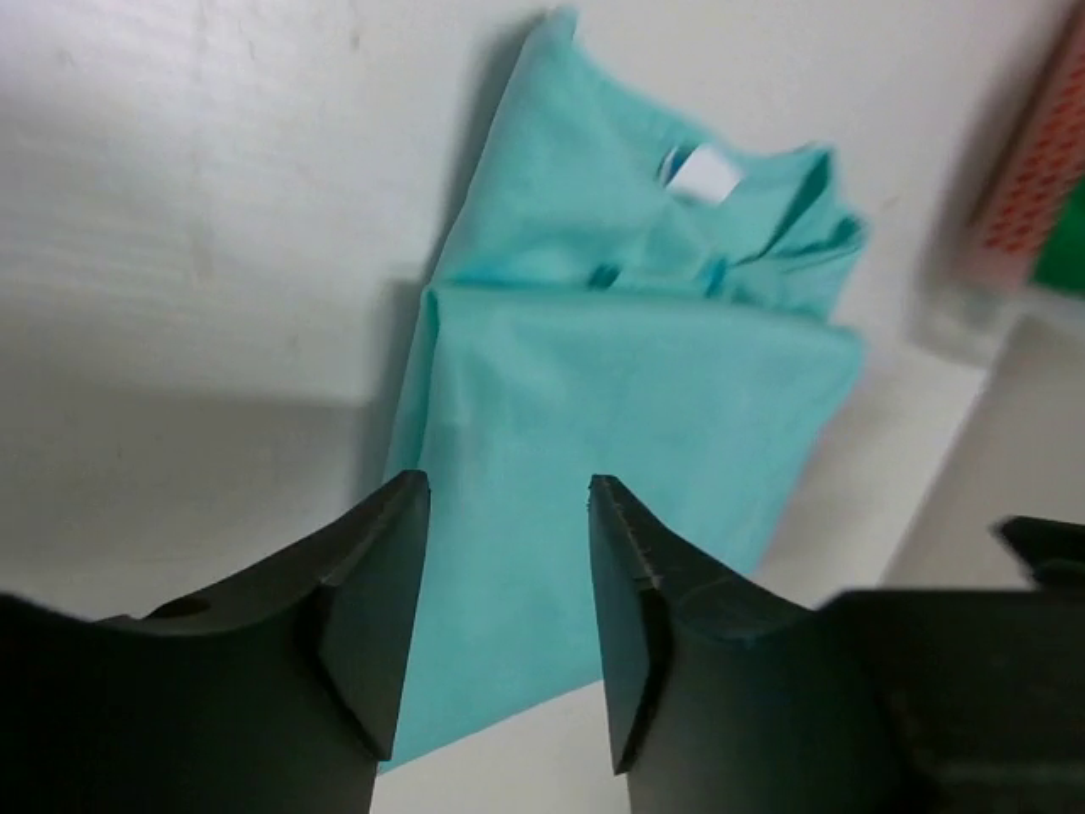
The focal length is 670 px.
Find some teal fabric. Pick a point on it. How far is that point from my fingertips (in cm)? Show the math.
Where the fingertips would meet: at (505, 488), depth: about 14.9 cm
Teal fabric: at (623, 329), depth: about 22.2 cm
Ahead = object depth - fingertip depth = 22.2 - 14.9 = 7.3 cm
Right of the fingertips: about 3.6 cm
Down from the fingertips: about -4.5 cm
Distance = sqrt(ahead^2 + right^2 + down^2) = sqrt(7.3^2 + 3.6^2 + (-4.5)^2) = 9.3 cm
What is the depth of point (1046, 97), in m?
0.410
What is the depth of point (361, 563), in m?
0.099
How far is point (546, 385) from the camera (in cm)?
21.4
